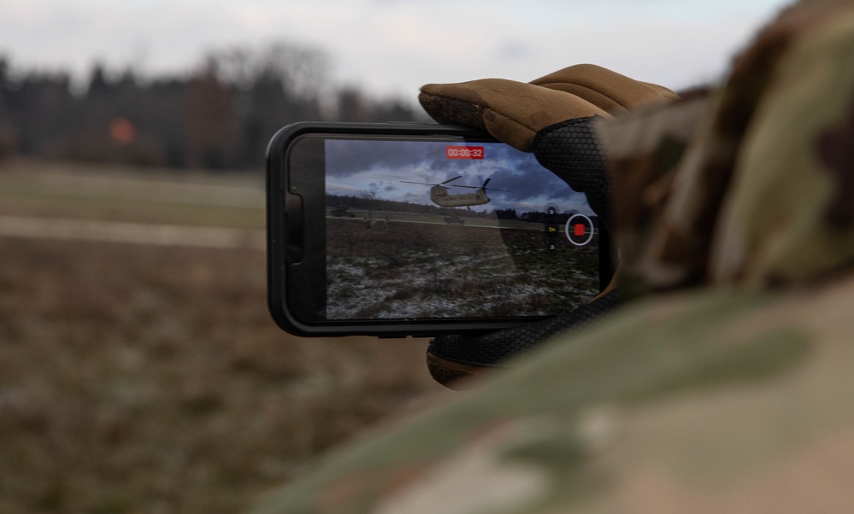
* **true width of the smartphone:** 3 inches.
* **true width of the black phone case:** 3 inches.
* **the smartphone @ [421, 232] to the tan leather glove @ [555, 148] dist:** 2 inches.
